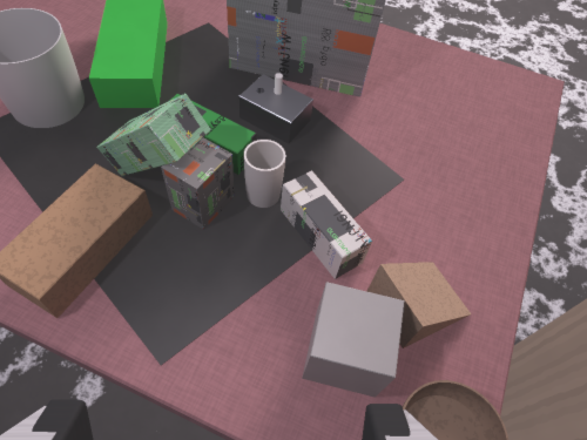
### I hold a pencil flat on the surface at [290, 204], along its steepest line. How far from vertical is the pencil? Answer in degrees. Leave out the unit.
1

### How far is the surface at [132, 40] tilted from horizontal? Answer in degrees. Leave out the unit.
0

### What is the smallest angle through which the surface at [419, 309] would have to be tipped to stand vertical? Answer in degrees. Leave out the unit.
56

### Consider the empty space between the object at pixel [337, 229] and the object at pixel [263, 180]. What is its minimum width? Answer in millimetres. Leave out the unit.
6

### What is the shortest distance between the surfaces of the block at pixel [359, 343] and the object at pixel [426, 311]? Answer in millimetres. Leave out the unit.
4

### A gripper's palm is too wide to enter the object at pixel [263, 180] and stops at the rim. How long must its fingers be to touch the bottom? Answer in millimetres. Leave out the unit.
47

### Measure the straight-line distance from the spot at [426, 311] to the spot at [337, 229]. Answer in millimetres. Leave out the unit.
93

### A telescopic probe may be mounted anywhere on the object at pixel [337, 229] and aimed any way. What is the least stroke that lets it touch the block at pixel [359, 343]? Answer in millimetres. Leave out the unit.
33

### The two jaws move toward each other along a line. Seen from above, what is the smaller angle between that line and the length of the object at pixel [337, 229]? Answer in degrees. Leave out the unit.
56

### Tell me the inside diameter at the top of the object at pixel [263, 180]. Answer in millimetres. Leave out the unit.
31

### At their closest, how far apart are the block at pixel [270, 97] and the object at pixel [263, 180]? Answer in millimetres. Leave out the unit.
52

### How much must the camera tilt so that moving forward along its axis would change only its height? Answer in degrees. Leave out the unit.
35

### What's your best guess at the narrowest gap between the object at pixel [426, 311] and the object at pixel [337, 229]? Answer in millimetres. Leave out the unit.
23

